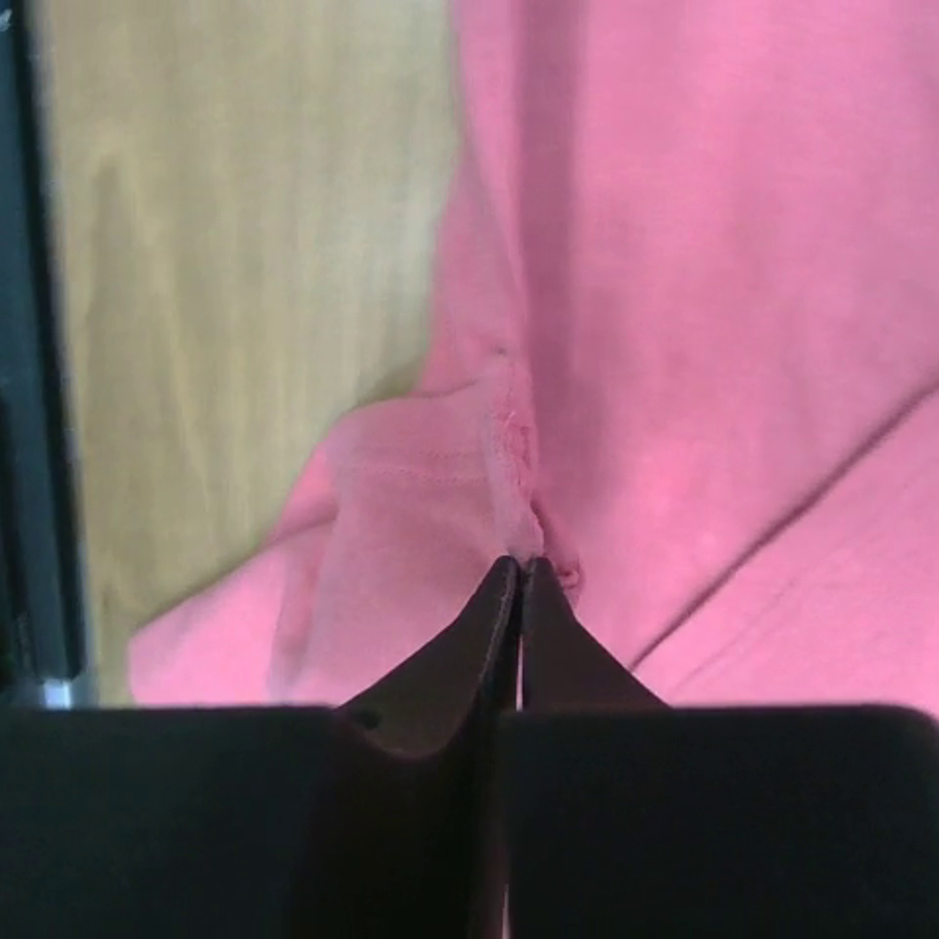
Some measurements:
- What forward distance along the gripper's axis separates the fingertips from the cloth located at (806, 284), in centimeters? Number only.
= 7.1
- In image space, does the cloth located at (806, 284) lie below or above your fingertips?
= above
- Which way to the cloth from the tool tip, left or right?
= right
